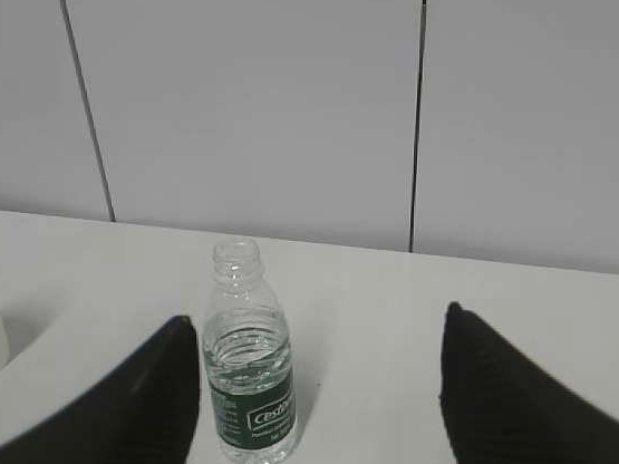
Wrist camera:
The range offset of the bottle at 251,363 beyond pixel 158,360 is 26.2 cm.
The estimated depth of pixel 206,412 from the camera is 45.2 cm.
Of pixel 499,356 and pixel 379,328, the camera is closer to pixel 499,356.
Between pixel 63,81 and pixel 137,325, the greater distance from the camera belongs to pixel 63,81.
